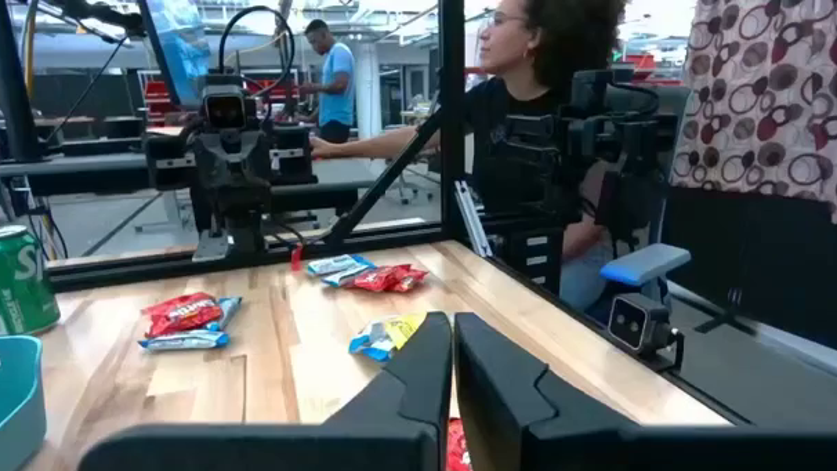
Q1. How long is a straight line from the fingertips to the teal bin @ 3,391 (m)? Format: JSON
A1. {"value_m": 0.431}

